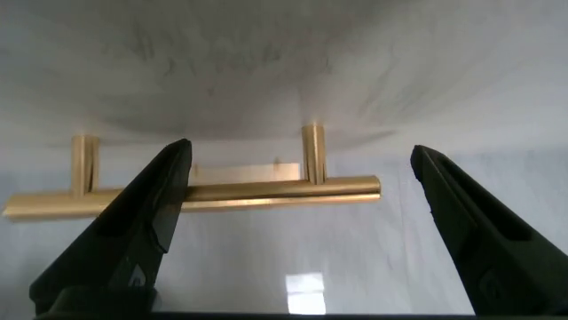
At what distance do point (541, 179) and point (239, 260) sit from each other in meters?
0.675

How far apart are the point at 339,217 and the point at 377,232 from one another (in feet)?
0.274

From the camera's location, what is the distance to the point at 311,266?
21.46 inches

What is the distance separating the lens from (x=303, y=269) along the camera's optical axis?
542mm

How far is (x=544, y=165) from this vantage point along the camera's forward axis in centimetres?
64.3

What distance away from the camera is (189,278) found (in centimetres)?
51.5

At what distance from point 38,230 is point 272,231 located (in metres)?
0.411

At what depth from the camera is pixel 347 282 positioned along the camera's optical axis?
55.1 cm

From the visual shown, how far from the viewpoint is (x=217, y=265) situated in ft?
1.718

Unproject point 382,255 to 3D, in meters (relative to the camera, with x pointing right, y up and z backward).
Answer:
(0.196, -0.190, -0.568)

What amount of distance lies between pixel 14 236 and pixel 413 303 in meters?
0.739

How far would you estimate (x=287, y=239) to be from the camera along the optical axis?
546 millimetres

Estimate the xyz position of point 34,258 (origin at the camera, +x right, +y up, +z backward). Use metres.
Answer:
(-0.431, -0.174, -0.502)

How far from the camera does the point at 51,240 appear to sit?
50.8 centimetres

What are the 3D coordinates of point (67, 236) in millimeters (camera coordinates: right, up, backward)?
(-380, -139, -509)

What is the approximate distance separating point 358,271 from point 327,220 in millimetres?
116

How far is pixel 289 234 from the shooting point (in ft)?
1.798

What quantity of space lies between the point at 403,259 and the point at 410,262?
1.7 cm
